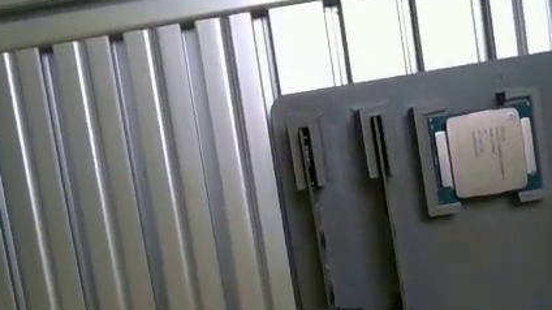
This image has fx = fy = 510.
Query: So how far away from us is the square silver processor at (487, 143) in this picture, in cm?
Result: I'd estimate 26.0cm.
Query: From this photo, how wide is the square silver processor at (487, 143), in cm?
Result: Approximately 3.9cm.
